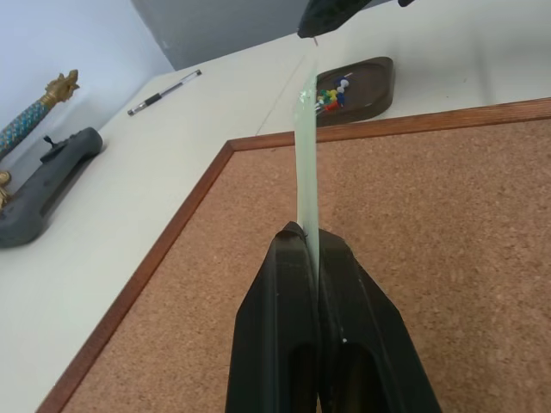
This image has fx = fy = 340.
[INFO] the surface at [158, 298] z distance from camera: 22 cm.
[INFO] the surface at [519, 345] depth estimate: 12 cm.
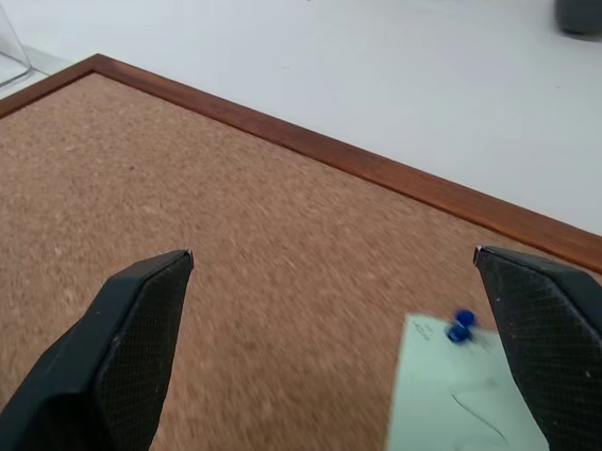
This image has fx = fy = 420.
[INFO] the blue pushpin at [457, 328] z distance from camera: 14 cm.
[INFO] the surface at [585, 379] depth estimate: 6 cm.
